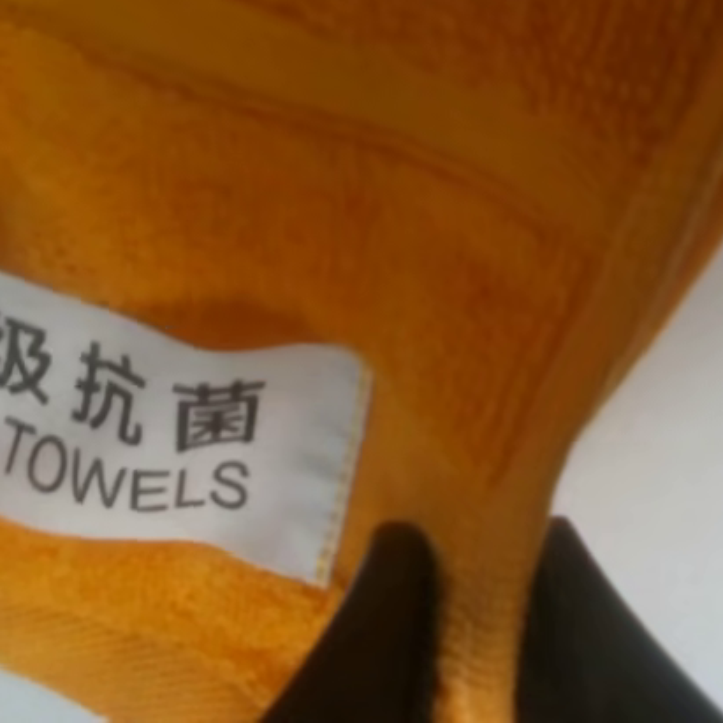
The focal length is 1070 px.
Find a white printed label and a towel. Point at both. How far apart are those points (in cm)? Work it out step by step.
White printed label: pixel (25, 398), depth: about 14.4 cm
Towel: pixel (92, 141), depth: about 13.8 cm
Difference across the image: about 3.5 cm
Depth difference = 14.4 - 13.8 = 0.6 cm
Total distance = sqrt(difference across the image^2 + depth difference^2) = sqrt(3.5^2 + 0.6^2) = 3.6 cm
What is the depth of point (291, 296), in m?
0.137
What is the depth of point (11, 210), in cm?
14.3
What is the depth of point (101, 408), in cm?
14.2
